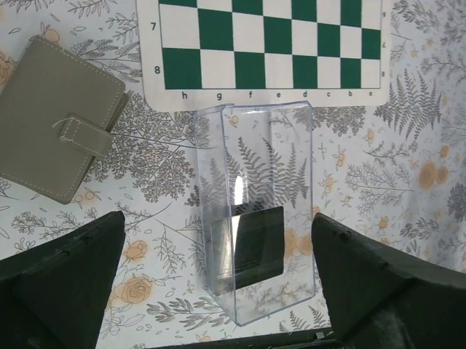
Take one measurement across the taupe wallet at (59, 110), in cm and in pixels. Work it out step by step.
Actual size ~ 10.2 cm
Edge pixels: (20, 183), (86, 63)
Apparent size = sqrt((86 - 20)**2 + (183 - 63)**2) = 137 px
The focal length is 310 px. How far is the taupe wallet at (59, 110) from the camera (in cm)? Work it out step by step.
Depth = focal length * actual size / apparent size = 310 * 10.2 / 137 = 23.1 cm
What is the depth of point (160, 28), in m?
0.277
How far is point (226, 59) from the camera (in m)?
0.310
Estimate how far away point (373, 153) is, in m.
0.427
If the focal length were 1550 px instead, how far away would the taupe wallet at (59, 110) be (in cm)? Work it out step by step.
Depth = focal length * actual size / apparent size = 1550 * 10.2 / 137 = 115.4 cm
